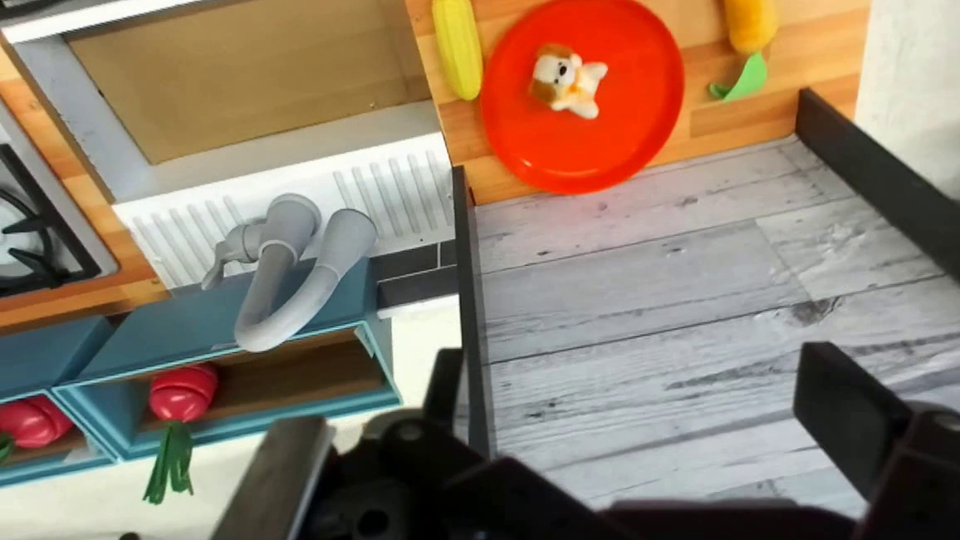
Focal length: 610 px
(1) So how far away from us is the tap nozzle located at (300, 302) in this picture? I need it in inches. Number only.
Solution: 16.5
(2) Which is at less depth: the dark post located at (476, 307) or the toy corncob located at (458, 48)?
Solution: dark post
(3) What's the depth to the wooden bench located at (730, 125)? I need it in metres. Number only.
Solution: 0.578
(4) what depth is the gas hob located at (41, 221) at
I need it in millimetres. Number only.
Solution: 550
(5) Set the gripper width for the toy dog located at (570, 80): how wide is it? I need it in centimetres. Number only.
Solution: 5.5
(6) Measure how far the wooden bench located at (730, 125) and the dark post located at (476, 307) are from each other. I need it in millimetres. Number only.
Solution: 324
